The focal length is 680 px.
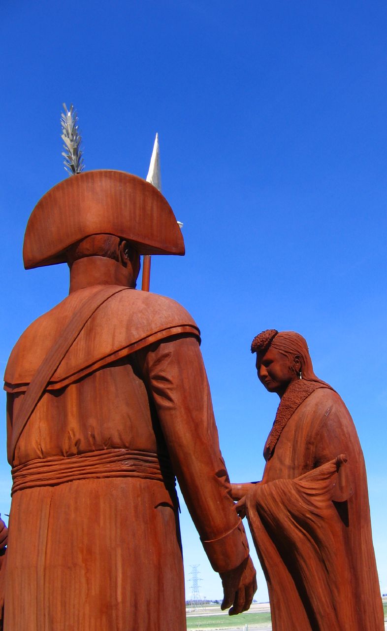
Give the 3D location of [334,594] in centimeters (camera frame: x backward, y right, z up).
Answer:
(-409, 85, -168)

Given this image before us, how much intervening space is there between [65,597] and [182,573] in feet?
1.93

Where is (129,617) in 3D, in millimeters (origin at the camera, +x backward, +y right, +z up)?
(-2992, -282, -1334)

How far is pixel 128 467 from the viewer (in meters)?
3.19

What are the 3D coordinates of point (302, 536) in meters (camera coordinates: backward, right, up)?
(-4.20, 0.68, -1.37)

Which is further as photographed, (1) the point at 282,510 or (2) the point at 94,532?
(1) the point at 282,510

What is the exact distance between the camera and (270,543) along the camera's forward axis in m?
4.33

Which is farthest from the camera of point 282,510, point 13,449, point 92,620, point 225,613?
point 225,613

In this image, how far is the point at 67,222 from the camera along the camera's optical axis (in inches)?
153

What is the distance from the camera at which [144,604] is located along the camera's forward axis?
3.04 meters

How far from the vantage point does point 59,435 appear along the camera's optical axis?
333cm

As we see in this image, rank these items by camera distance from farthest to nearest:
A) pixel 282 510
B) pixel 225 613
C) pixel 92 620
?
1. pixel 225 613
2. pixel 282 510
3. pixel 92 620

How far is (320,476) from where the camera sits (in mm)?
4246

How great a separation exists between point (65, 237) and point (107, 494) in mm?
1531

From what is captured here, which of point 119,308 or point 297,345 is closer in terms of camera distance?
point 119,308

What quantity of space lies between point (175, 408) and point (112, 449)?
1.16 feet

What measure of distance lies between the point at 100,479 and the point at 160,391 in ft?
1.63

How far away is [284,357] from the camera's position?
191 inches

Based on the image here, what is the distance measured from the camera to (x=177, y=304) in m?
3.52

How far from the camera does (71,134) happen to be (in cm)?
445

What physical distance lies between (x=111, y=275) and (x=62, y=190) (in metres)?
0.60

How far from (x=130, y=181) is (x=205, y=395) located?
4.38ft

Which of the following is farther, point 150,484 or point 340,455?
point 340,455
